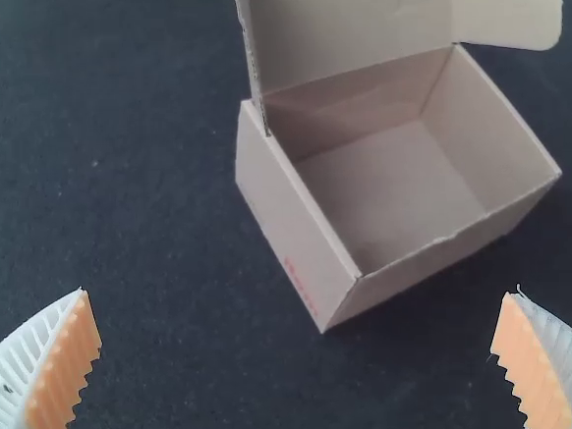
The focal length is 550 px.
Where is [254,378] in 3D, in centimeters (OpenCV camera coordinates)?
(-2.0, 10.1, 32.3)

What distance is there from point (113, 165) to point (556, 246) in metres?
0.36

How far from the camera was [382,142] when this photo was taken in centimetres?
42.5

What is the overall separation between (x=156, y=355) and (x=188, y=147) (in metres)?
0.16

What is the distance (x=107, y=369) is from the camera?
311 millimetres

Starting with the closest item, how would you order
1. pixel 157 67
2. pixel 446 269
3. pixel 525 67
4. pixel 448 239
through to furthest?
1. pixel 448 239
2. pixel 446 269
3. pixel 157 67
4. pixel 525 67

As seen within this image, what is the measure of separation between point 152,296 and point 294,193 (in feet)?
0.40

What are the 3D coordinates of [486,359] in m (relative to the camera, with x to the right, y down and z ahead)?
(0.140, 0.103, 0.348)

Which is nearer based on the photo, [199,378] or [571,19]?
[199,378]

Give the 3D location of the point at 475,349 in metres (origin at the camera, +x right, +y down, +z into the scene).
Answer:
(0.132, 0.095, 0.351)

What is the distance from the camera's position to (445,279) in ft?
1.23

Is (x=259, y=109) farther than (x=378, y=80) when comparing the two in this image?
No

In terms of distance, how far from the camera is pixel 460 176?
0.42 metres

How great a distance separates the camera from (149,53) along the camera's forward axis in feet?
1.46

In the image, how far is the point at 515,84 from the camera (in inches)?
19.58

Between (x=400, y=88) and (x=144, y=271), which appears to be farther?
(x=400, y=88)

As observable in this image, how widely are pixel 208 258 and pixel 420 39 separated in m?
0.21

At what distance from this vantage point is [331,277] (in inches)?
11.51

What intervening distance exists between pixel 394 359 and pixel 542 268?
0.502ft

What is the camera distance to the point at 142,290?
13.42 inches

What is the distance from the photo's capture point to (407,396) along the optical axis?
329 mm

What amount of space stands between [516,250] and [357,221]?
0.441 ft

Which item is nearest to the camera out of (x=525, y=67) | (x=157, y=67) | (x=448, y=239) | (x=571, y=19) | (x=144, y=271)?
(x=448, y=239)
